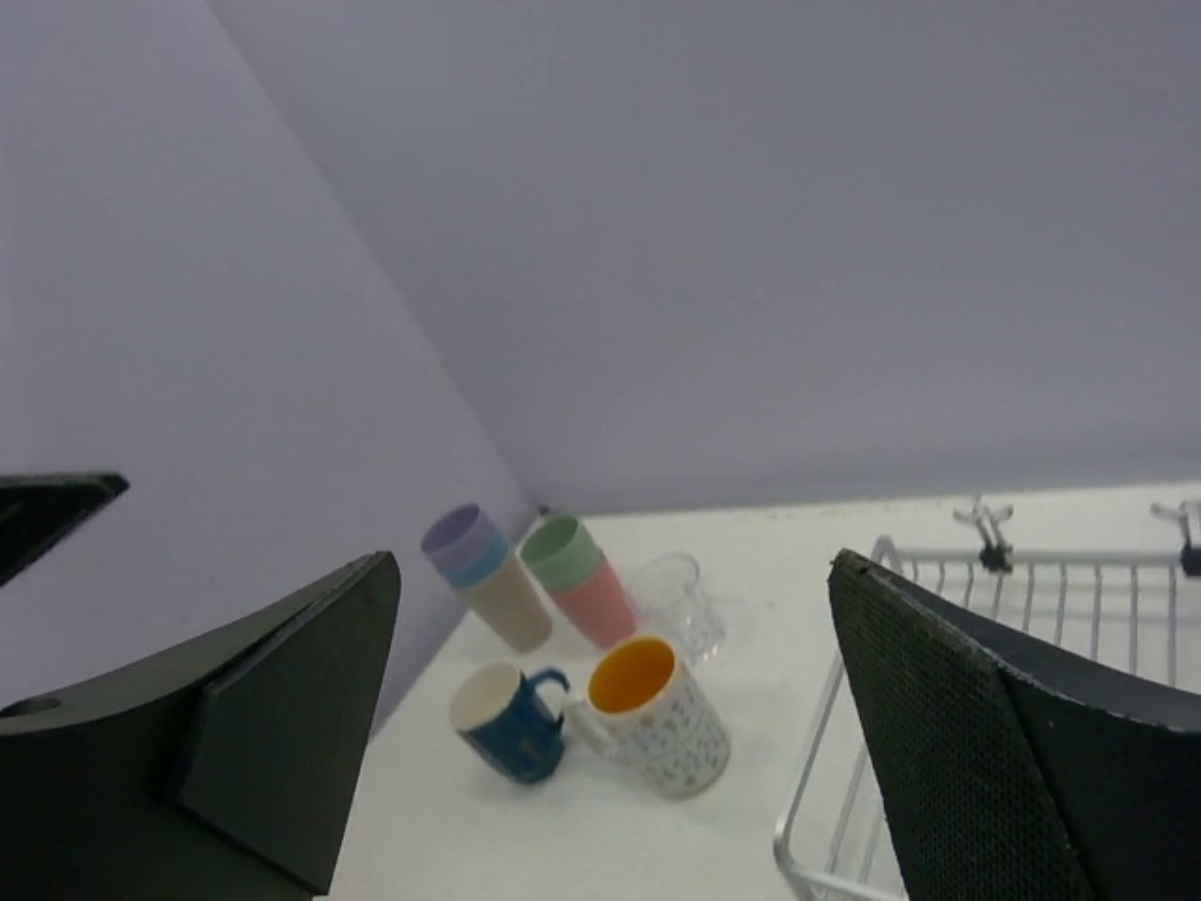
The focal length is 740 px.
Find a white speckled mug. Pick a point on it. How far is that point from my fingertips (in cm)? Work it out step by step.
Where the fingertips would meet: at (608, 551), depth ~ 14.9 cm
White speckled mug: at (644, 717), depth ~ 59.2 cm
Ahead = object depth - fingertip depth = 59.2 - 14.9 = 44.3 cm
Right of the fingertips ~ 2.5 cm
Down from the fingertips ~ 18.8 cm
Straight-line distance = sqrt(ahead**2 + right**2 + down**2) = sqrt(44.3**2 + 2.5**2 + 18.8**2) = 48.2 cm
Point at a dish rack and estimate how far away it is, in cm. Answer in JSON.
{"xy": [1115, 609], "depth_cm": 59.3}
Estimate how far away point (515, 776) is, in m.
0.722
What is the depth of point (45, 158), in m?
0.737
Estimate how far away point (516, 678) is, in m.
0.697
